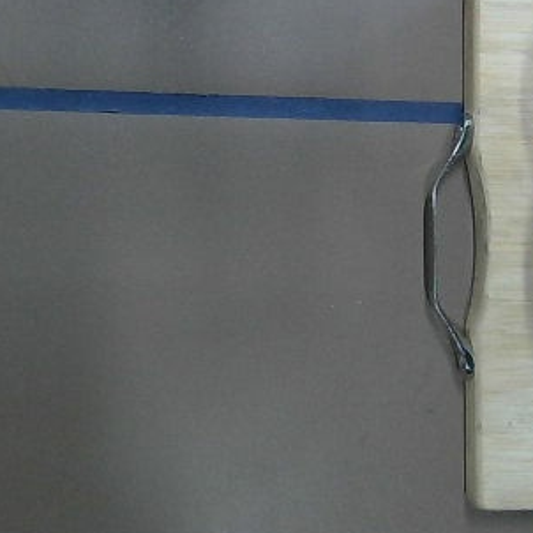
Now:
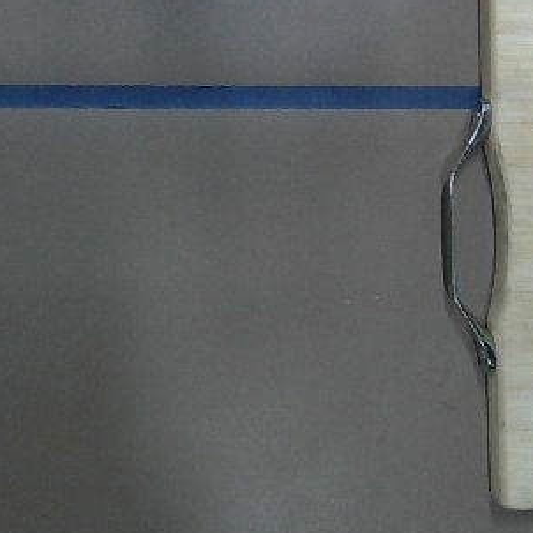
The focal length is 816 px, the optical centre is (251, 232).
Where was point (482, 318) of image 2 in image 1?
[461, 324]
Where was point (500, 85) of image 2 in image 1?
[482, 101]
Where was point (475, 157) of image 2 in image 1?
[457, 170]
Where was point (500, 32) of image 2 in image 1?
[483, 51]
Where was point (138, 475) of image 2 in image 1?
[124, 471]
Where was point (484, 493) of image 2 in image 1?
[460, 494]
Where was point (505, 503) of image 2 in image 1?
[479, 504]
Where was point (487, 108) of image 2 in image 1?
[470, 123]
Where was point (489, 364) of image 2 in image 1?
[467, 369]
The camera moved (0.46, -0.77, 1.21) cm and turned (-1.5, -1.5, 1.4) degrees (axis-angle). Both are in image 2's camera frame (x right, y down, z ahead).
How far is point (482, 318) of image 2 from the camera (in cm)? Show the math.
Match in image 1: (461, 324)
Lens distortion: small
Without the rotation = (461, 324) rotated by (1.5, 1.5, -1.4) degrees = (485, 298)
Parallax in y = 298 - 318 = -20 px
Pixels from centre = 298 - 232 = 66 px
Depth = (focal length · move down - pixels from centre · move ahead) / parallax = (816 · (-0.77) - 66 · 1.21) / (-20) = (-628.32 - 79.86) / (-20) = -708.18 / (-20) = 35.4 cm
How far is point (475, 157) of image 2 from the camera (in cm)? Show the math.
Match in image 1: (457, 170)
Lens distortion: small
Without the rotation = (457, 170) rotated by (1.5, 1.5, -1.4) degrees = (479, 143)
Parallax in y = 143 - 157 = -14 px
Pixels from centre = 143 - 232 = -89 px
Depth = (focal length · move down - pixels from centre · move ahead) / parallax = (816 · (-0.77) - (-89) · 1.21) / (-14) = (-628.32 - (-107.69)) / (-14) = -520.63 / (-14) = 37.2 cm
